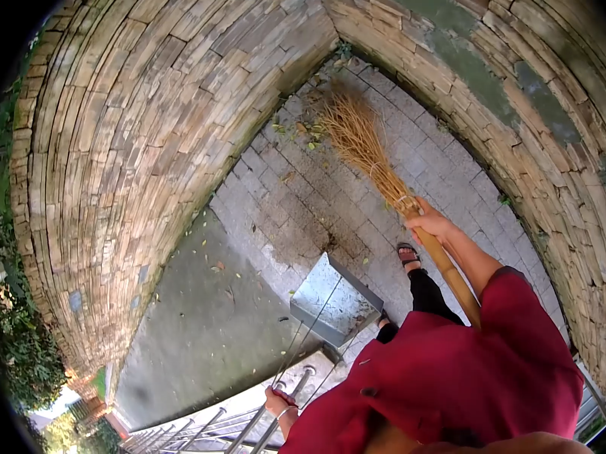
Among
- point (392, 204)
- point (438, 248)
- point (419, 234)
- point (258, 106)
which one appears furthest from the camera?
point (258, 106)

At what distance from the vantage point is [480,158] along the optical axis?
81.8cm

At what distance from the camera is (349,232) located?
1.17 metres

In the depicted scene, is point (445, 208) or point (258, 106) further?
point (258, 106)

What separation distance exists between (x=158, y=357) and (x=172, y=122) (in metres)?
2.47

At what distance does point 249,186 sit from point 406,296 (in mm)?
1066

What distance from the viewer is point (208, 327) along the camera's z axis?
5.276 feet

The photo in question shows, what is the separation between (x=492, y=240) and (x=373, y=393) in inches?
42.31

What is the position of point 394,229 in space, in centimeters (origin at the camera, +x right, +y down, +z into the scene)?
(43.1, 0.7, 105.3)

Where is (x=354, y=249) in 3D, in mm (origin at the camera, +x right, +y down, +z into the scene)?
(260, 116, 1170)

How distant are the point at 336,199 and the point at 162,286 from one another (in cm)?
168.2

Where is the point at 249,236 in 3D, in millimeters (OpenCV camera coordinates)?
(-325, 56, 1396)

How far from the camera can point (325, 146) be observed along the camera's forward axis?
114.8cm

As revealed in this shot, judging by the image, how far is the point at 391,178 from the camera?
54.4 cm

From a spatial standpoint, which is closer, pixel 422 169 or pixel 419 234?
pixel 419 234

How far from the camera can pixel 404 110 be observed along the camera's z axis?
0.96 metres

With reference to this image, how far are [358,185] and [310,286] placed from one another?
0.54 m

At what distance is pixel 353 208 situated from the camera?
44.55 inches

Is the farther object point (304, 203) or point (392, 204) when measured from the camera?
point (304, 203)

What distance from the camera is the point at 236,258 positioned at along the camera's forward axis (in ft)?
4.78

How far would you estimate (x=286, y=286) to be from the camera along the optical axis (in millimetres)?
1346

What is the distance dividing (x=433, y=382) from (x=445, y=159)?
1.03 meters

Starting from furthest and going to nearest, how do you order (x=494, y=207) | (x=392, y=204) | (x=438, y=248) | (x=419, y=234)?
(x=494, y=207) > (x=392, y=204) > (x=419, y=234) > (x=438, y=248)
